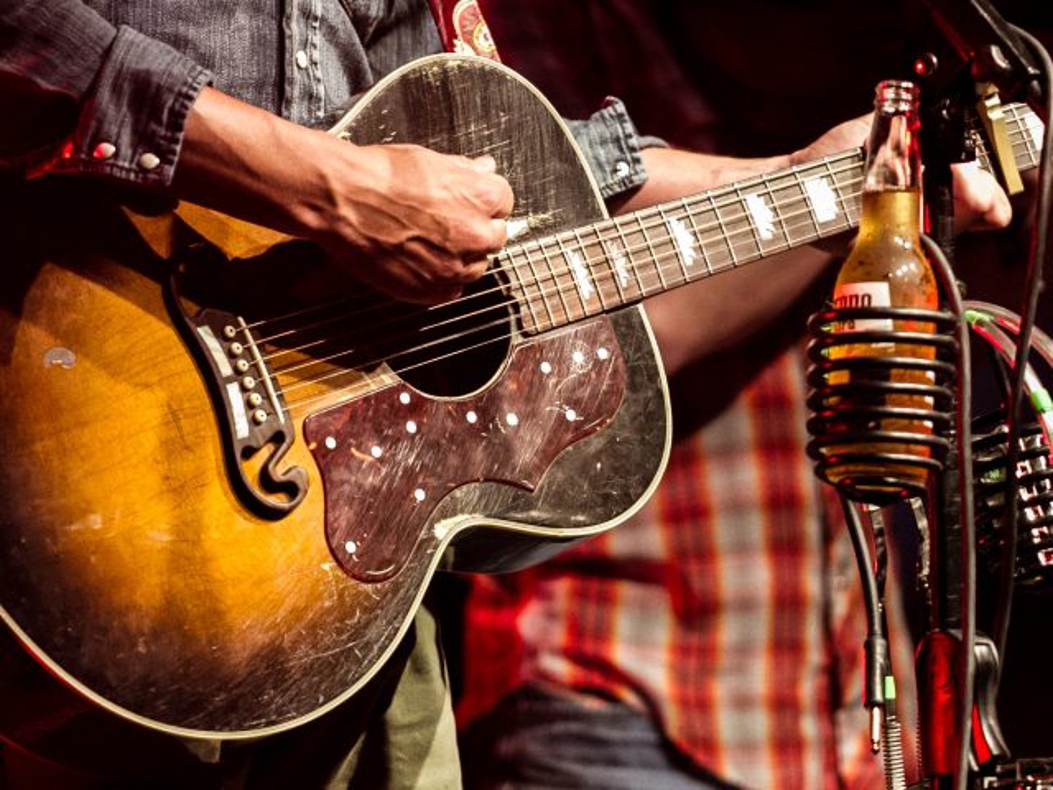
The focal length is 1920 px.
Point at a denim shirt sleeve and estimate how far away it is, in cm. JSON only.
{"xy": [612, 148], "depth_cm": 154.0}
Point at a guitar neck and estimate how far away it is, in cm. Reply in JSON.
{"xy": [701, 234], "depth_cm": 148.4}
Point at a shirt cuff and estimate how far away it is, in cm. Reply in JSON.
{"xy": [135, 114], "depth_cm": 122.9}
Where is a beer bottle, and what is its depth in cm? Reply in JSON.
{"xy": [887, 285], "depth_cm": 110.2}
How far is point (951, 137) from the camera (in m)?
1.147
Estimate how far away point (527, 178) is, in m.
1.434
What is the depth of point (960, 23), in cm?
111.0
